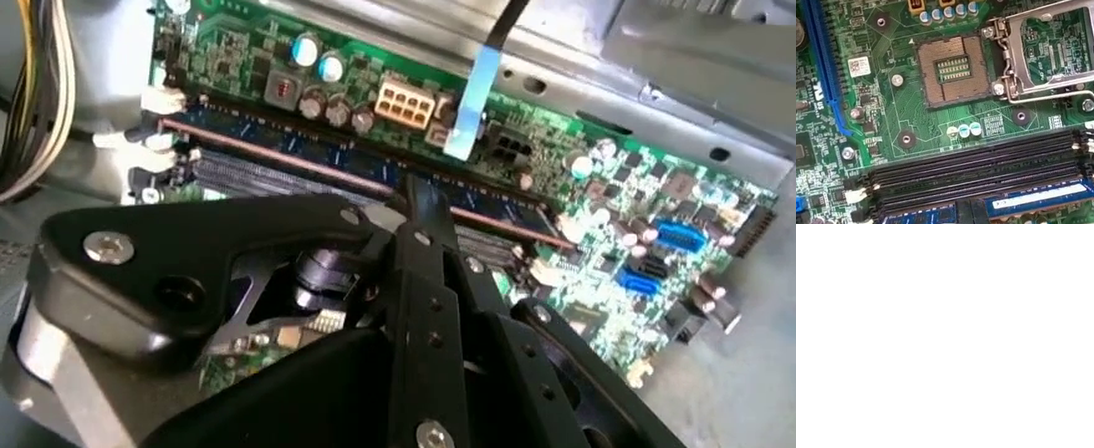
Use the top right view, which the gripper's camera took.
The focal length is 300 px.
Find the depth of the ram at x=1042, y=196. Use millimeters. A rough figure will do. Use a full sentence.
From where the picture was taken, the ram at x=1042, y=196 is about 172 mm away.

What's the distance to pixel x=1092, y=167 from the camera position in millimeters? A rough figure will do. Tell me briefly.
The depth at pixel x=1092, y=167 is 180 mm.

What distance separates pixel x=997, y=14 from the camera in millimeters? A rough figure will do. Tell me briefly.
The depth at pixel x=997, y=14 is 187 mm.

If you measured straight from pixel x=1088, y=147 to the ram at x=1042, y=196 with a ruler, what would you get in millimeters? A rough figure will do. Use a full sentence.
As the crow flies, pixel x=1088, y=147 to the ram at x=1042, y=196 is 42 mm.

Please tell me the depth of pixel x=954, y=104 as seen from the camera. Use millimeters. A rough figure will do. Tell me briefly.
Pixel x=954, y=104 has a depth from the camera of 192 mm.

